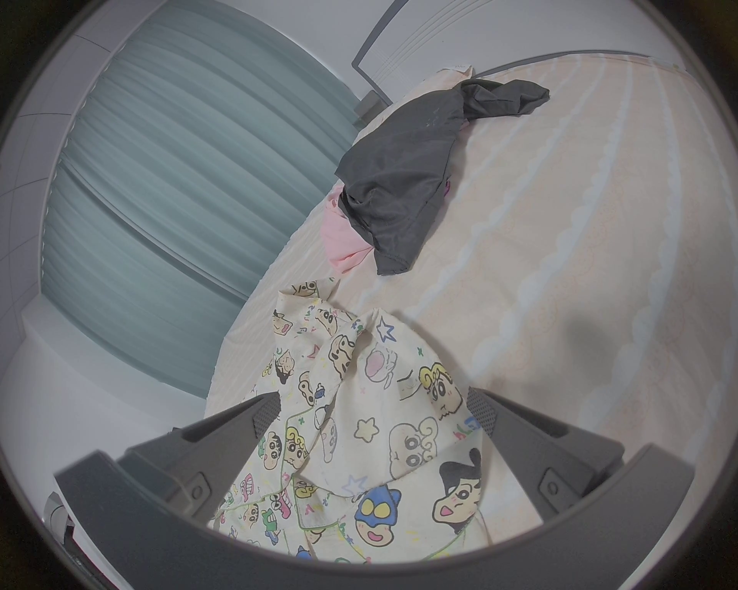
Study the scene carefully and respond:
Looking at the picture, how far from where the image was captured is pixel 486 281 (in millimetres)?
150

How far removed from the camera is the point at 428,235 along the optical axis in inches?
9.21

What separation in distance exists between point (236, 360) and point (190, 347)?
1.49 meters

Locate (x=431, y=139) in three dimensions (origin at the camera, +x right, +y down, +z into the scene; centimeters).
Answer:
(9.6, -23.8, 24.9)

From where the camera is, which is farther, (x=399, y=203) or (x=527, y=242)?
(x=399, y=203)

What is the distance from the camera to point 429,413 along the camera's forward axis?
123 mm

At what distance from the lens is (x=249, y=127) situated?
937 millimetres

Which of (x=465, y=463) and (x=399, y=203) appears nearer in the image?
(x=465, y=463)

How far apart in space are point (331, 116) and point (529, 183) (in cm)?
160.0

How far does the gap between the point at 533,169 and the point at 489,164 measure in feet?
0.23

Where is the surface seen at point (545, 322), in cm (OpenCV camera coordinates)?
(11.5, 1.8, 10.2)

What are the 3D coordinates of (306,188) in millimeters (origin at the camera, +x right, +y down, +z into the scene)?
(-439, -758, 1274)

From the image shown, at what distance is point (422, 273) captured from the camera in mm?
210

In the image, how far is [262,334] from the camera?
52.9cm

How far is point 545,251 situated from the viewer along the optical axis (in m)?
0.12

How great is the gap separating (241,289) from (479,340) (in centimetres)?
170.3

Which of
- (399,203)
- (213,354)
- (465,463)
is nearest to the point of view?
(465,463)

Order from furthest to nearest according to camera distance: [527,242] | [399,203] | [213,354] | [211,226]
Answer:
[213,354]
[211,226]
[399,203]
[527,242]

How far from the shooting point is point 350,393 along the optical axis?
7.04 inches

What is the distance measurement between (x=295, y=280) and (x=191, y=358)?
6.504ft

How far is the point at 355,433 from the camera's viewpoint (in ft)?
0.50

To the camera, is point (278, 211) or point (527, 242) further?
point (278, 211)

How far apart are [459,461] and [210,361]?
2.33 metres
